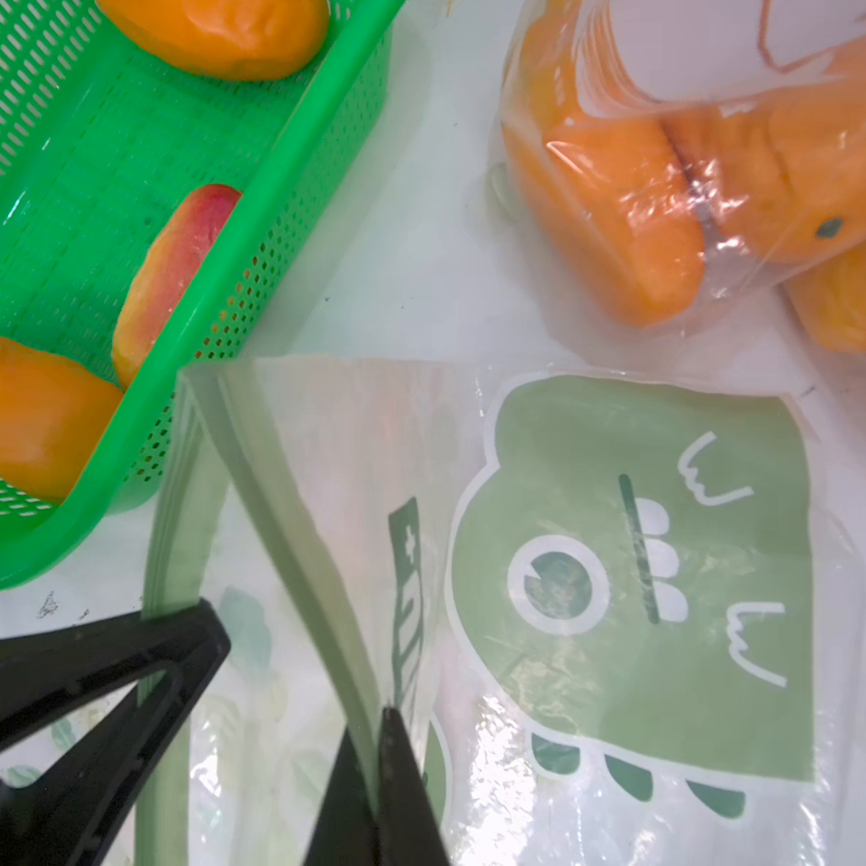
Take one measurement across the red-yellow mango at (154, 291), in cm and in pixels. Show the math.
Real size ≈ 10.3 cm
Edges: (113, 361), (219, 184)
Apparent size = √((219 − 113)² + (361 − 184)²) = 206 px
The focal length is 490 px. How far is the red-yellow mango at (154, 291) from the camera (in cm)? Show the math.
Depth = focal length × real size / apparent size = 490 × 10.3 / 206 = 24.5 cm
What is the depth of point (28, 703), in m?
0.09
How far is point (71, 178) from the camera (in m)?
0.32
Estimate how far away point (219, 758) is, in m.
0.26
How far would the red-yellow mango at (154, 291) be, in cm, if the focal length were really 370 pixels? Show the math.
Depth = focal length × real size / apparent size = 370 × 10.3 / 206 = 18.5 cm
